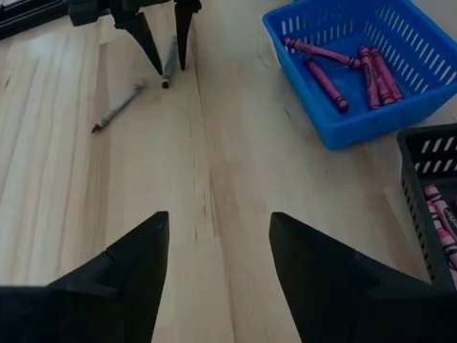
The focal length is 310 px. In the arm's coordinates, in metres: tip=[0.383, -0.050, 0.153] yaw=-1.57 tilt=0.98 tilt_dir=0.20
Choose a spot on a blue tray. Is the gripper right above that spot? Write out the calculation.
Blue tray: pixel (434, 68)
Spot straight below the gripper: (266, 309)
Gap right in the picture ≈ 0.161 m
Gap up in the picture ≈ 0.165 m
Picture right, in the arm's axes = (cos(yaw), sin(yaw)) = (cos(-1.57), sin(-1.57)) = (0.001, -1.000)
Picture up, in the arm's axes = (-sin(yaw), cos(yaw)) = (1.000, 0.001)
Move = gap right × picture right + gap up × picture up = 0.161 × (0.001, -1.000) + 0.165 × (1.000, 0.001) = (0.165, -0.161) m
Goal = tip + move = (0.383, -0.050) + (0.165, -0.161) = (0.548, -0.211) m
Distance to move = √(0.165² + (-0.161)²) = 0.231 m
Lined up (within 0.02 m)? 0.231 ≥ 0.02, so no
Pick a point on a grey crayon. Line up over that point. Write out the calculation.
Grey crayon: pixel (140, 86)
Spot straight below the gripper: (266, 309)
Gap right in the picture ≈ -0.123 m
Gap up in the picture ≈ 0.268 m
Picture right, in the arm's axes = (cos(yaw), sin(yaw)) = (cos(-1.57), sin(-1.57)) = (0.001, -1.000)
Picture up, in the arm's axes = (-sin(yaw), cos(yaw)) = (1.000, 0.001)
Move = gap right × picture right + gap up × picture up = -0.123 × (0.001, -1.000) + 0.268 × (1.000, 0.001) = (0.268, 0.123) m
Goal = tip + move = (0.383, -0.050) + (0.268, 0.123) = (0.651, 0.073) m
Distance to move = √(0.268² + 0.123²) = 0.295 m
Already lined up (within 0.02 m)? 0.295 ≥ 0.02, so no
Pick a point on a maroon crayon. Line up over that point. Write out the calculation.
Maroon crayon: pixel (320, 75)
Spot straight below the gripper: (266, 309)
Gap right in the picture ≈ 0.083 m
Gap up in the picture ≈ 0.209 m
Picture right, in the arm's axes = (cos(yaw), sin(yaw)) = (cos(-1.57), sin(-1.57)) = (0.001, -1.000)
Picture up, in the arm's axes = (-sin(yaw), cos(yaw)) = (1.000, 0.001)
Move = gap right × picture right + gap up × picture up = 0.083 × (0.001, -1.000) + 0.209 × (1.000, 0.001) = (0.209, -0.083) m
Goal = tip + move = (0.383, -0.050) + (0.209, -0.083) = (0.592, -0.133) m
Distance to move = √(0.209² + (-0.083)²) = 0.225 m
Already lined up (within 0.02 m)? 0.225 ≥ 0.02, so no
